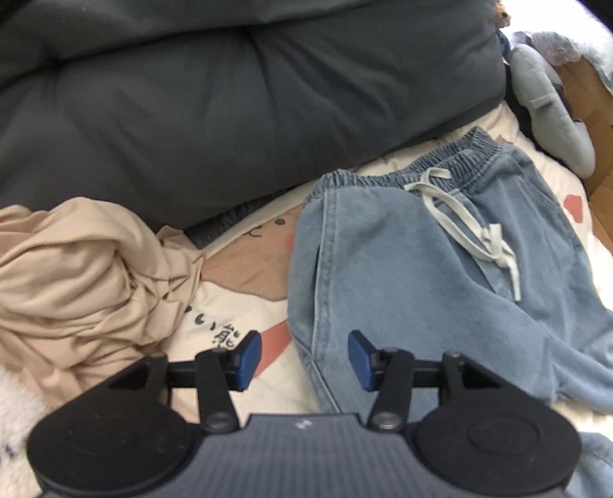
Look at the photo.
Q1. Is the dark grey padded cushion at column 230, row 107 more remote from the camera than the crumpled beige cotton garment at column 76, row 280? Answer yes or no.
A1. Yes

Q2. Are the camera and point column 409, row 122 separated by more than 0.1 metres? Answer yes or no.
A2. Yes

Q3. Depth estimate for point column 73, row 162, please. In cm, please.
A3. 16.6 centimetres

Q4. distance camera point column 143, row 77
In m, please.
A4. 0.162 metres

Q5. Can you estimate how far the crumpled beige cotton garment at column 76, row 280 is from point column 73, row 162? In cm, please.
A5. 10.0 centimetres

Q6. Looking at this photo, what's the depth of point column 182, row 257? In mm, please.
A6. 278 millimetres

